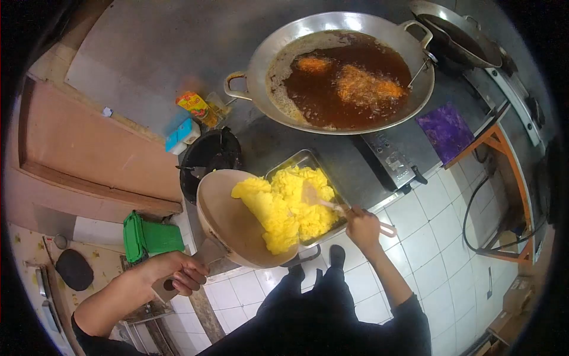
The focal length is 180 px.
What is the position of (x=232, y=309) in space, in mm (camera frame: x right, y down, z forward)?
(-500, 1258, 1426)

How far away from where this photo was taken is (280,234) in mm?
552

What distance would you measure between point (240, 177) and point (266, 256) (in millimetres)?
253

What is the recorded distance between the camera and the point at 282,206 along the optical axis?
56.4cm

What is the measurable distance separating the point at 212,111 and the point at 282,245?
68.1 centimetres

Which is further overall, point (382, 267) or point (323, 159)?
point (323, 159)

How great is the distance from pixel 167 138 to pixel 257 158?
0.540 m

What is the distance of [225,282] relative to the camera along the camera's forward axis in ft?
4.953

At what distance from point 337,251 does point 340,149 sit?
0.822m

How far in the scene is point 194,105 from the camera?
69.7 centimetres

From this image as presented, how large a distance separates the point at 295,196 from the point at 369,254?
1.047 feet

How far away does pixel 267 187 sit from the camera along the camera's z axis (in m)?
0.565

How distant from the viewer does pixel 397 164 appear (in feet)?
1.626

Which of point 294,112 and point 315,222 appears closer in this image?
point 294,112

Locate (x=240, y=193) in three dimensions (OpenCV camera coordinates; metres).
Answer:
(-0.129, 0.034, 0.542)

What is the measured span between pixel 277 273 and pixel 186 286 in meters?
1.329

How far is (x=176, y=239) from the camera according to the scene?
5.006 ft

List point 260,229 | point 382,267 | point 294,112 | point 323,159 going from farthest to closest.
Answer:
point 323,159 → point 260,229 → point 294,112 → point 382,267

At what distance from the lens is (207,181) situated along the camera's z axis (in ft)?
1.781

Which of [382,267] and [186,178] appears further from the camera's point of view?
[186,178]

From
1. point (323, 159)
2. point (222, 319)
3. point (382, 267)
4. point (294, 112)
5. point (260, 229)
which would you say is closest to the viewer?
point (382, 267)

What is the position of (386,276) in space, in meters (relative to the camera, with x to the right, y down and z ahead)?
(0.236, 0.216, 0.324)

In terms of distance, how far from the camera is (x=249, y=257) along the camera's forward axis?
1.501 feet
